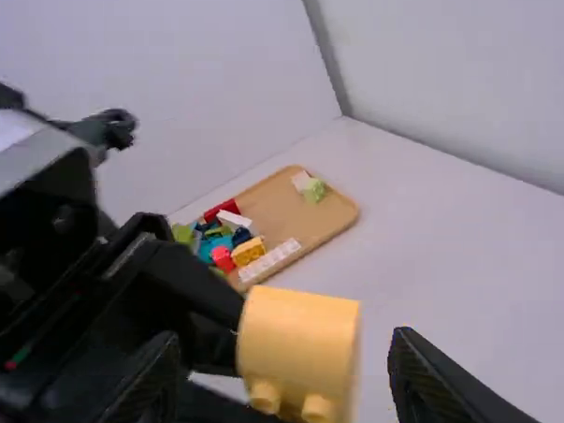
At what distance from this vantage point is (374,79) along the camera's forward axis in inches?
28.28

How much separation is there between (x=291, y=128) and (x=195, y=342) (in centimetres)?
76.5

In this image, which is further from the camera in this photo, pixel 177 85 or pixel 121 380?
pixel 177 85

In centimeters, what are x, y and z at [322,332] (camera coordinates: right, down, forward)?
(1.0, 3.1, 9.4)

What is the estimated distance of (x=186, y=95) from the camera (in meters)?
0.739

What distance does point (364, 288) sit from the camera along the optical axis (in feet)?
1.411

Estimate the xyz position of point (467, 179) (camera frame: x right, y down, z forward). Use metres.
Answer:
(0.262, -0.046, 0.515)

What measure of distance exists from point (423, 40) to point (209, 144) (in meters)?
0.461

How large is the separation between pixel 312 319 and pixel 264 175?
709 millimetres

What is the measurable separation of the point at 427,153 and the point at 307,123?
0.330 meters

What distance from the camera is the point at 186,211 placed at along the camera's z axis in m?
0.808

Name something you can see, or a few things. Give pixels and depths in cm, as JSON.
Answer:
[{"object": "block", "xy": [298, 341], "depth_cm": 9.5}]

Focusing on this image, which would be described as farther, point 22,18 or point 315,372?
point 22,18

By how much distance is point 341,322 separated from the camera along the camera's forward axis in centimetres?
9.4

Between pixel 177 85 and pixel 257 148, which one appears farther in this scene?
pixel 257 148

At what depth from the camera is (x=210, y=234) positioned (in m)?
0.622

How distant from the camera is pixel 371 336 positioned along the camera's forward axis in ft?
1.232

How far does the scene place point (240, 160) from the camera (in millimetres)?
837
